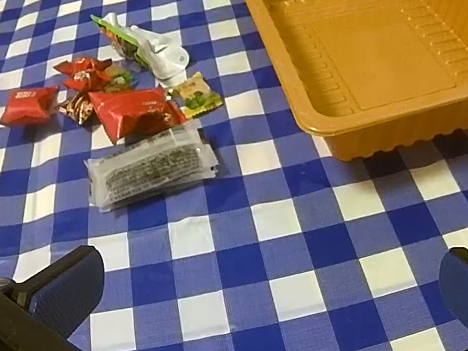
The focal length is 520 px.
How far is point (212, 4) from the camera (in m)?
0.510
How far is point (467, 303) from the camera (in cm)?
11.0
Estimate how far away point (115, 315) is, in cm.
27.7
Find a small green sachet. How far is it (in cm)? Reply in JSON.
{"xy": [195, 100], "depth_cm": 39.2}
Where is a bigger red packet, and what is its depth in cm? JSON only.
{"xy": [135, 116], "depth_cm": 35.8}
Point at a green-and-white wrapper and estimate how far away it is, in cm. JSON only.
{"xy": [143, 49], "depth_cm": 42.5}
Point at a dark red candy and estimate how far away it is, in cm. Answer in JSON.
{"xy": [82, 73], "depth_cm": 39.2}
